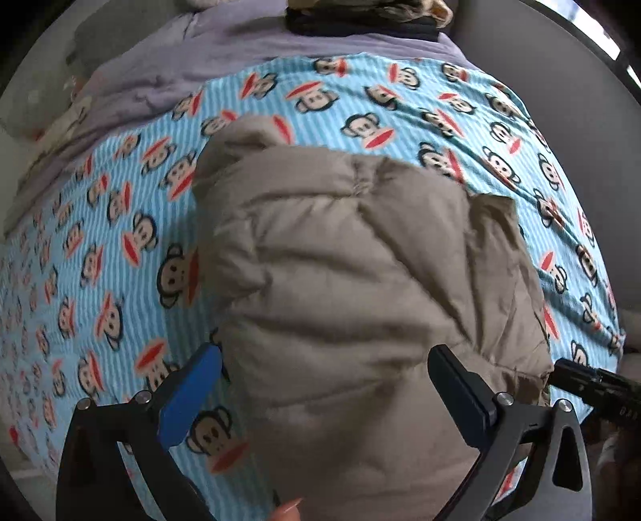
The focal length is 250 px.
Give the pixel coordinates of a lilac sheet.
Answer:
[192,60]

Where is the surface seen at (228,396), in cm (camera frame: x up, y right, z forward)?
(-12.8, -9.9, 22.3)

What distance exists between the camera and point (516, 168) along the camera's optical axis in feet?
0.966

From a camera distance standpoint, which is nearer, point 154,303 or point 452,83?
point 154,303

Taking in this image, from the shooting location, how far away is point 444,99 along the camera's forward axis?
33.7cm

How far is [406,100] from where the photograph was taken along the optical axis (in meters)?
0.333

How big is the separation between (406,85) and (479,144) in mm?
183

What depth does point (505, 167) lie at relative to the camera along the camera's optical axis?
0.294 m

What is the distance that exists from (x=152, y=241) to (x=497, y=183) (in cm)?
50.3

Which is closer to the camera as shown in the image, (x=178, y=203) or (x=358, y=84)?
(x=178, y=203)

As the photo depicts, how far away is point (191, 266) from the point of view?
26.4cm

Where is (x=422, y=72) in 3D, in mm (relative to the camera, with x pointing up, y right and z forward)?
(420, 207, 356)

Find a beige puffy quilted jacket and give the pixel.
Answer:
(353, 261)

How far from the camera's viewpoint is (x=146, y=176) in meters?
0.311

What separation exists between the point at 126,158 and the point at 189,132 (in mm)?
150

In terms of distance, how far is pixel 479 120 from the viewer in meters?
0.321

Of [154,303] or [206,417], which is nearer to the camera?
[206,417]

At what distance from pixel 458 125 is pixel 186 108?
1.618 feet

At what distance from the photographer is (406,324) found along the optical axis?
0.137m
